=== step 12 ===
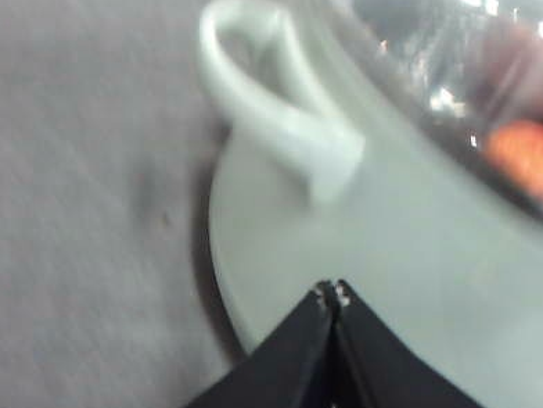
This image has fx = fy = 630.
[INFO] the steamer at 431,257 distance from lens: 17.5 cm
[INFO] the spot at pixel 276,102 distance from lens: 17.6 cm
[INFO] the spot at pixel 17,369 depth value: 22.9 cm
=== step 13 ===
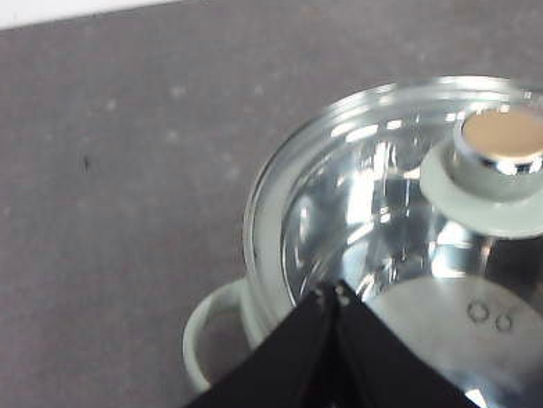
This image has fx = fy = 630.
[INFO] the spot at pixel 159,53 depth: 70.8 cm
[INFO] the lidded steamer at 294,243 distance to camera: 34.2 cm
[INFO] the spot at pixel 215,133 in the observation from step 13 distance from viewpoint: 59.9 cm
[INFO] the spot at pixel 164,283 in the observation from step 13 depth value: 47.5 cm
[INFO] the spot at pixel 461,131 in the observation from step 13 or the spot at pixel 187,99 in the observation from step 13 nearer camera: the spot at pixel 461,131 in the observation from step 13
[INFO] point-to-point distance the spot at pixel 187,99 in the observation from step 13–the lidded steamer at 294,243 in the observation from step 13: 33.9 cm
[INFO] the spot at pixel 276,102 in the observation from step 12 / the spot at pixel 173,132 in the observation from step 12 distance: 18.7 cm
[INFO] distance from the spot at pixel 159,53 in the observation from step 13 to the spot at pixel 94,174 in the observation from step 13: 19.9 cm
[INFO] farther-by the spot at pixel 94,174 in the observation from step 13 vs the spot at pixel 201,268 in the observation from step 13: 8.8 cm
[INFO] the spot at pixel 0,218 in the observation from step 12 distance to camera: 27.3 cm
